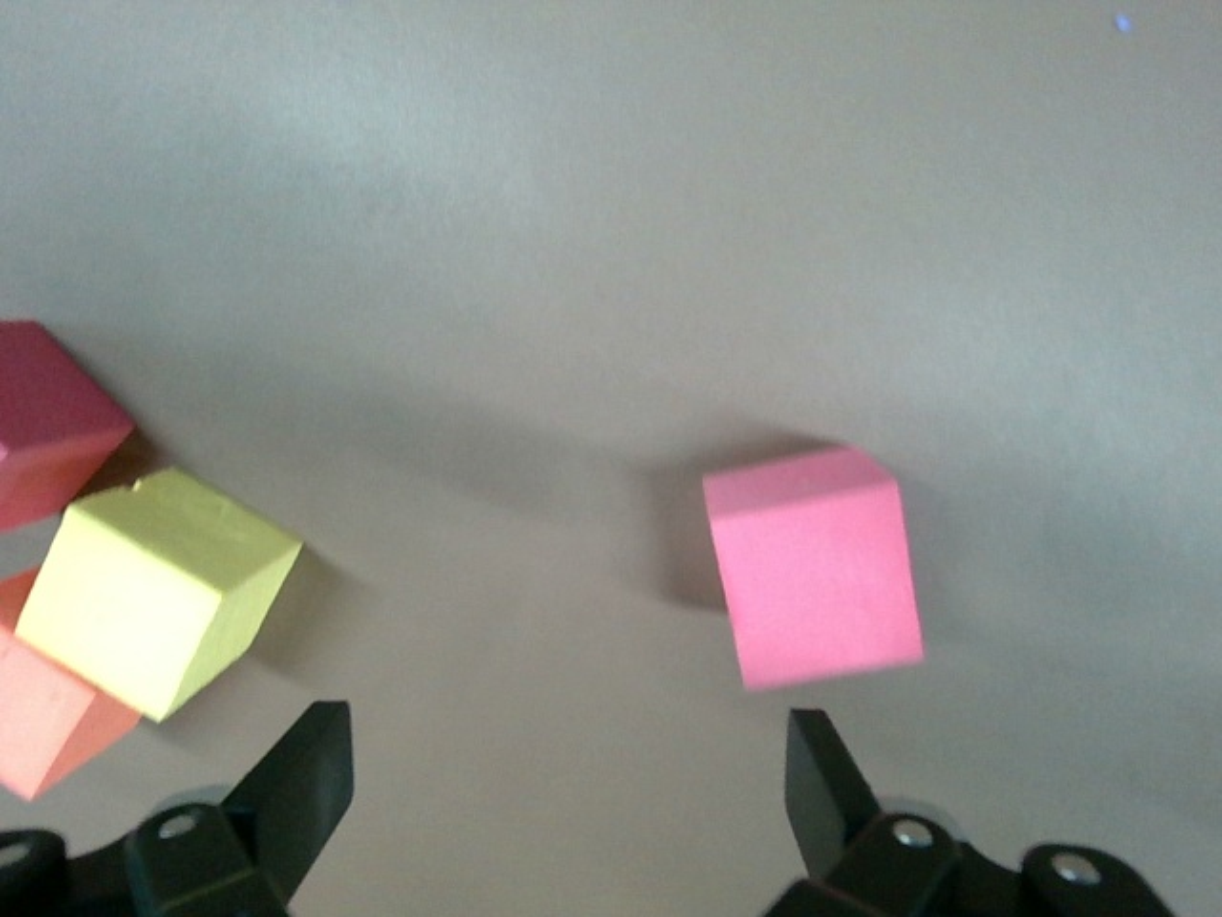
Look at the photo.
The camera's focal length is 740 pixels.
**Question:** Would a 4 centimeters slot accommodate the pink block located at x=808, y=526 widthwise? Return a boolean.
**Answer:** false

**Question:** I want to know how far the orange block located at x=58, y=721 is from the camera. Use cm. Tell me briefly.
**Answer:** Somewhere near 27 centimeters.

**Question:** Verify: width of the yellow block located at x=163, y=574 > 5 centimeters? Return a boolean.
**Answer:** true

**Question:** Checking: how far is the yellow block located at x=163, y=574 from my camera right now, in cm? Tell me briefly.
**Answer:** Roughly 26 centimeters.

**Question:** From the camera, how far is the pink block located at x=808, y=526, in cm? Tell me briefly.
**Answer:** Looks like 23 centimeters.

